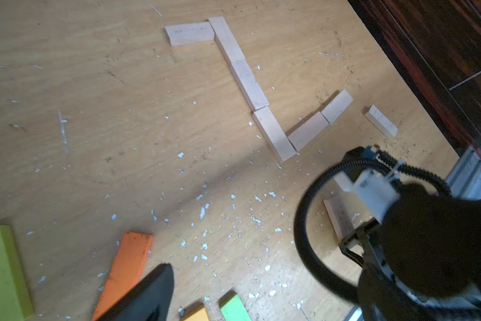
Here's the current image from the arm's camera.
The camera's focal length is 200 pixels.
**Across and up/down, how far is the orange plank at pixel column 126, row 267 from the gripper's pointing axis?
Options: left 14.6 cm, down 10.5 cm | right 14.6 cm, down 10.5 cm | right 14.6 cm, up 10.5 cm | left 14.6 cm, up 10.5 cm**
left 14.6 cm, down 10.5 cm

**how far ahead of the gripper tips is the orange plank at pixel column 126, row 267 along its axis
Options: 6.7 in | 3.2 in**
3.2 in

